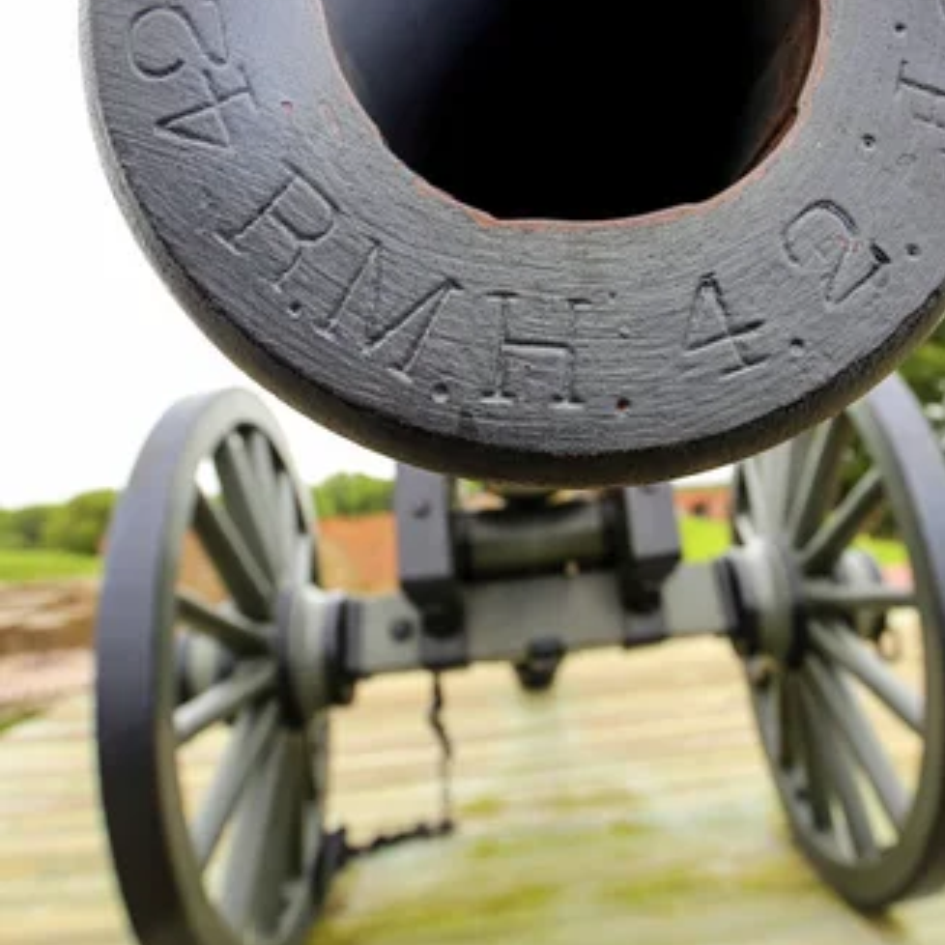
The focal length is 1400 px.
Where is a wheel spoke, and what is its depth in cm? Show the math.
Location: (262, 844)
Endpoints: (244, 931), (282, 734)
Apparent size = √((282 − 244)² + (931 − 734)²) = 201 px
True size ≈ 48.2 cm
Distance from the camera = focal length × true size / apparent size = 1400 × 48.2 / 201 = 335.7 cm
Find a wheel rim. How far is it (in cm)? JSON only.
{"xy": [207, 705], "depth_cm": 323.2}
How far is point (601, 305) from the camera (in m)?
1.667
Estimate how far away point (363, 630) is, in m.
3.687
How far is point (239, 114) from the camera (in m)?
1.667
